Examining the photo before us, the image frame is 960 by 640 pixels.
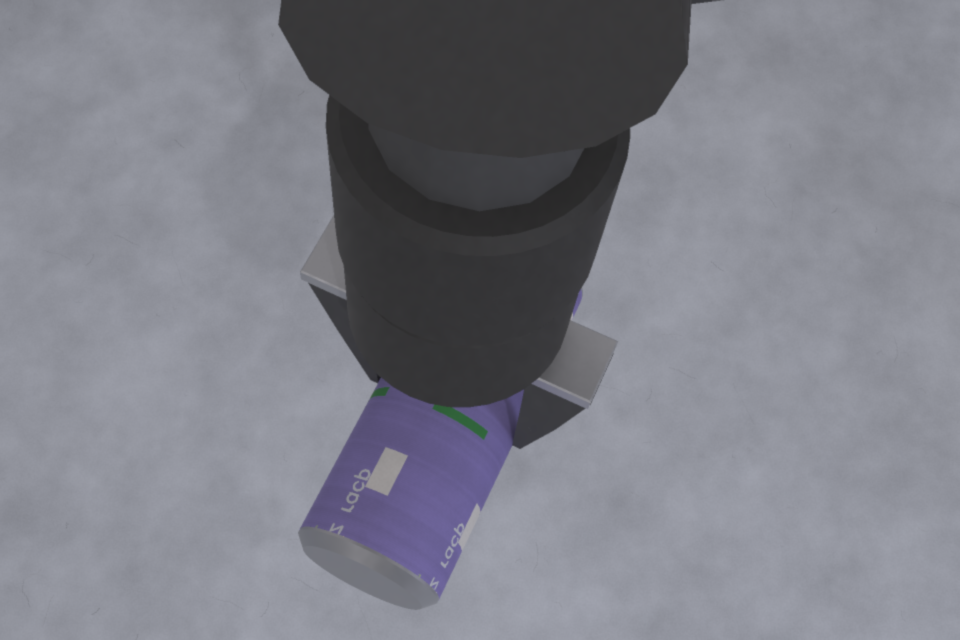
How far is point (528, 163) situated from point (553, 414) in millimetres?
152

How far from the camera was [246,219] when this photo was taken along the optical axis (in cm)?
83.4

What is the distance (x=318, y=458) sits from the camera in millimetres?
762

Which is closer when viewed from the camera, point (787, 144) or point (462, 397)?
point (462, 397)

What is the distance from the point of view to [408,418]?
41.7cm

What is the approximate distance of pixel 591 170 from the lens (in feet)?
0.873

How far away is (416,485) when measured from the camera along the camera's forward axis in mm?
407

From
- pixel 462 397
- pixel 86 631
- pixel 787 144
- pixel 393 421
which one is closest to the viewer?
pixel 462 397

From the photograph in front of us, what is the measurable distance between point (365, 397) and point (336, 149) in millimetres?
521

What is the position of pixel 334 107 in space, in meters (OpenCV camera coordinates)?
(-0.032, -0.046, 0.270)

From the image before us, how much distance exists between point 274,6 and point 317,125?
11.1 centimetres

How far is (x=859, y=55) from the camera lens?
0.886 m

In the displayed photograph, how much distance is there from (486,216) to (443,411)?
167mm

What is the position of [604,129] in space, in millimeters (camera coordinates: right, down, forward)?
(21, -32, 209)

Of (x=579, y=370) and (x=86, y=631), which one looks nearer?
(x=579, y=370)

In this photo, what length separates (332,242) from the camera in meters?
0.369

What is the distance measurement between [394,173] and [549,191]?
0.109 feet

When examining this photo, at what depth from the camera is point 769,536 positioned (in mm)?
738

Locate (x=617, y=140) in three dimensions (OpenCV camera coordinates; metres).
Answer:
(0.030, -0.039, 0.270)

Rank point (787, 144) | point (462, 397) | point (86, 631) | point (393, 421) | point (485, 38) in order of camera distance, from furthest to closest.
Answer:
point (787, 144), point (86, 631), point (393, 421), point (462, 397), point (485, 38)

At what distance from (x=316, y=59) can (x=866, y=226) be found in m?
0.688

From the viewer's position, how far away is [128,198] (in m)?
0.842

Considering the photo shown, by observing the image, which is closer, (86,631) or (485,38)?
(485,38)
